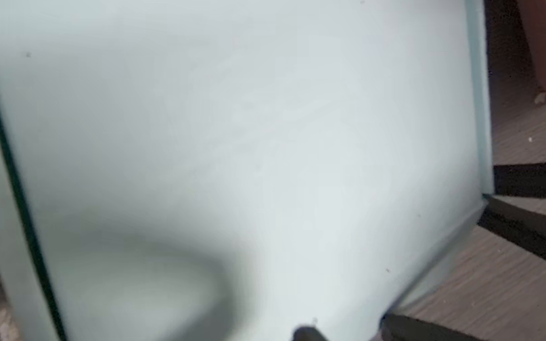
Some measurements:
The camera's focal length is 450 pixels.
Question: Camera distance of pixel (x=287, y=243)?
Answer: 0.119 m

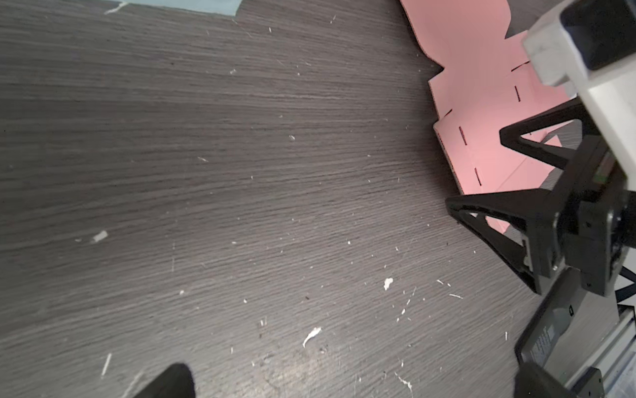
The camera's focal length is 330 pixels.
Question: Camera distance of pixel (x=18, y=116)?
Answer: 0.163 m

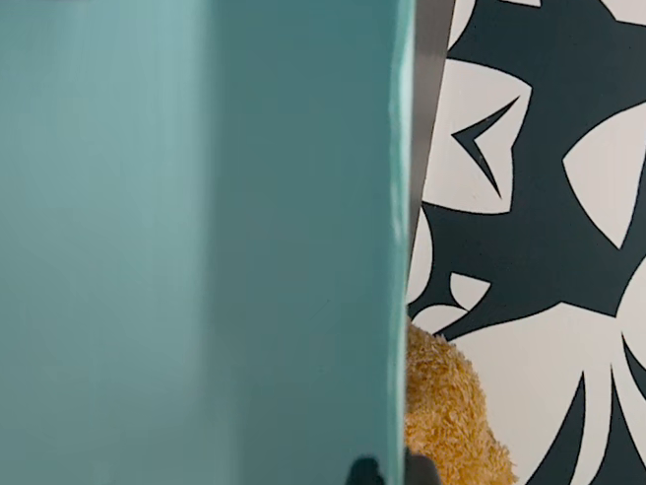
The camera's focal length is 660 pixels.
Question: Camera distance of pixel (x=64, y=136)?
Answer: 0.134 m

